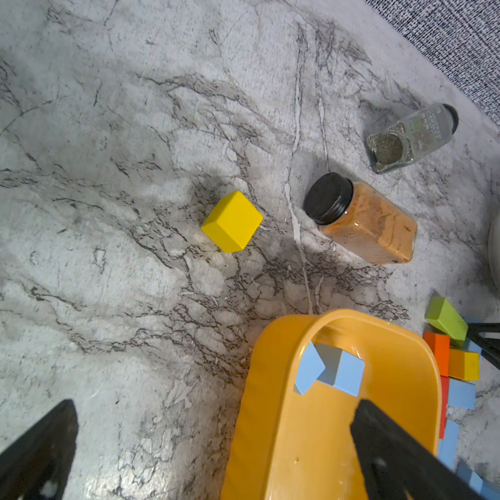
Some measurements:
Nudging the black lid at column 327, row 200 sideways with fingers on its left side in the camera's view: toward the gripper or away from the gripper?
away from the gripper
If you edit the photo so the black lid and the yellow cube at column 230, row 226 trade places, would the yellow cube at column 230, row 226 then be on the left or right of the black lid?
right
